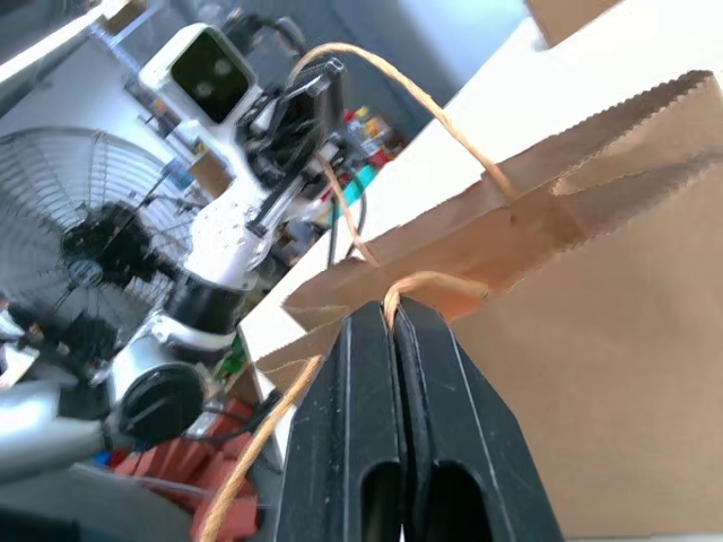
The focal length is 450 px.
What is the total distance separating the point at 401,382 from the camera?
0.226ft

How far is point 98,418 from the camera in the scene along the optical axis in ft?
1.04

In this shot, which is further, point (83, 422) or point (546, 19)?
point (546, 19)

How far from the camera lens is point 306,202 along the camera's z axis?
0.32 metres

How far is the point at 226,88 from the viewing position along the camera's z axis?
0.819ft

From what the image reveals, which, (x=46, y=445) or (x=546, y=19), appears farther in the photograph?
(x=546, y=19)

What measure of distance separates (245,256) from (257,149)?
0.09 meters

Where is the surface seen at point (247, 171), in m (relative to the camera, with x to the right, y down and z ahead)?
(-0.064, -0.060, 0.266)

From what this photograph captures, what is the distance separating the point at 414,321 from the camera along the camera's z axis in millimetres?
78

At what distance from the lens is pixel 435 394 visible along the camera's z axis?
63 millimetres

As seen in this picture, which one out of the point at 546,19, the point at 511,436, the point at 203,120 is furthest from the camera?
the point at 546,19

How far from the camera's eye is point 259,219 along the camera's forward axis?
0.31 meters

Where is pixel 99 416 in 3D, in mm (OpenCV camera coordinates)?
(-183, 104, 316)

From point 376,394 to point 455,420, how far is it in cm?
1.1

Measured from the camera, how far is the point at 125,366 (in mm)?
317

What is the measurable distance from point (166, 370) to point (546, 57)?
0.70 metres

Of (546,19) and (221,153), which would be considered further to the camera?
(546,19)

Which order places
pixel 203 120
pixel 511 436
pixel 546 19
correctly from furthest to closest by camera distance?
pixel 546 19 → pixel 203 120 → pixel 511 436

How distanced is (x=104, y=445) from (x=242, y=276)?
0.16m

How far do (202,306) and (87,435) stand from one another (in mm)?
124

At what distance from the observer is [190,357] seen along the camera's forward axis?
32.5 cm

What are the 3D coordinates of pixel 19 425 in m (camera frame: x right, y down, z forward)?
(-0.235, 0.108, 0.308)

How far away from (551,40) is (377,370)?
76.2 cm
